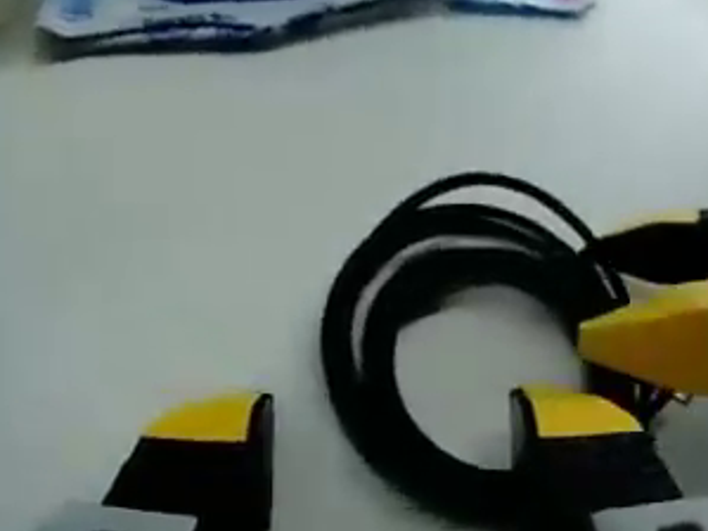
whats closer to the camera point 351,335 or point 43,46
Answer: The nearer one is point 351,335.
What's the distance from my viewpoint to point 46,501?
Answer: The camera is 10.5 cm from point 46,501.
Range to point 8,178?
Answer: The camera is 14.3 cm from point 8,178.
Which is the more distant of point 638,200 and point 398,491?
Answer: Point 638,200 sits farther back.
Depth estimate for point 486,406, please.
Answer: Roughly 14.9 cm.
